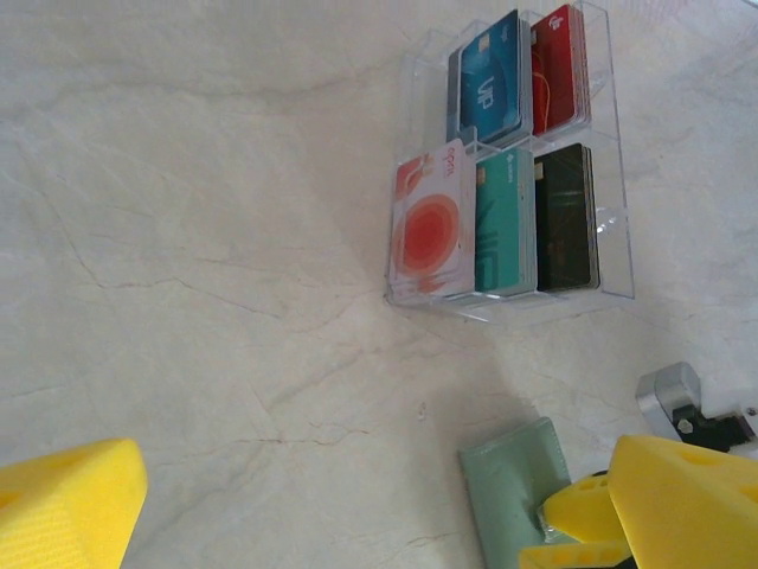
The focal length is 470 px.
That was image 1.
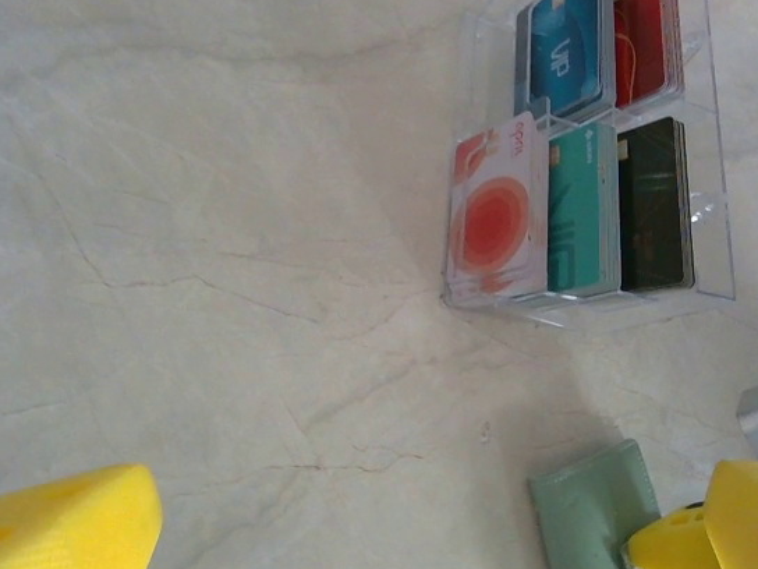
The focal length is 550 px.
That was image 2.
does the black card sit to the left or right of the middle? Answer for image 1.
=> right
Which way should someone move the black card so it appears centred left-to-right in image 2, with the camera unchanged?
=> left
